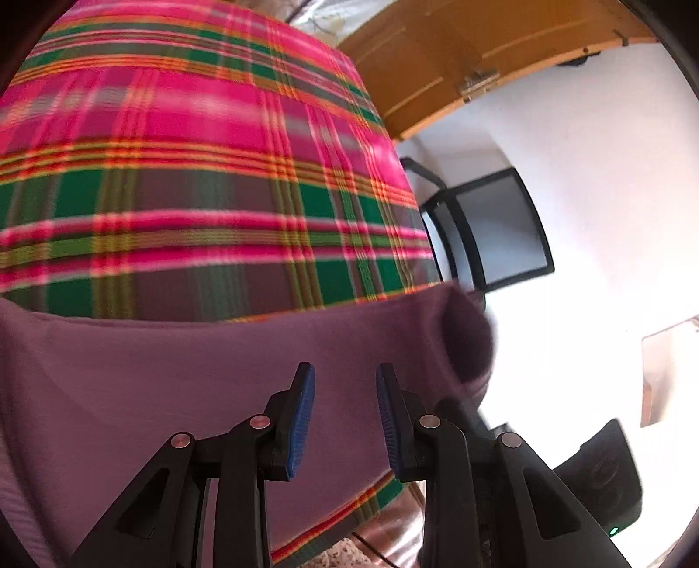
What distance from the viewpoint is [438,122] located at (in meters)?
1.007

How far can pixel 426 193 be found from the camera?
1.111m

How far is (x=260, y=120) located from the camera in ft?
0.688

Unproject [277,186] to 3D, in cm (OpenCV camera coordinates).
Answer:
(-6.0, -9.6, 20.7)

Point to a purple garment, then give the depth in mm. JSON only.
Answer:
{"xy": [174, 372], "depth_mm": 115}

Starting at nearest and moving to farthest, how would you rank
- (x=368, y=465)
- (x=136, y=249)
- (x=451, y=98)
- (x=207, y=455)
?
1. (x=207, y=455)
2. (x=136, y=249)
3. (x=368, y=465)
4. (x=451, y=98)

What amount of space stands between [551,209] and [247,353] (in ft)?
3.625

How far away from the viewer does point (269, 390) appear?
0.150m

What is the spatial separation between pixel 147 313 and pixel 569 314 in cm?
116.0

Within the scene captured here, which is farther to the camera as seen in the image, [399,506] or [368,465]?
[399,506]

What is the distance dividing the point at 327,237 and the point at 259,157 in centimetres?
9.6

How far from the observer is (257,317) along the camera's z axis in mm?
170

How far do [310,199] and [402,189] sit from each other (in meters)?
0.185

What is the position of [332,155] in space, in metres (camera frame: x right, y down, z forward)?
(-0.018, -0.161, 0.270)

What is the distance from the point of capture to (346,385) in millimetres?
192

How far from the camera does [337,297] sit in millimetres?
224

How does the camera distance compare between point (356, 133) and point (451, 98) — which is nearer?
point (356, 133)

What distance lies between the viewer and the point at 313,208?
0.756ft
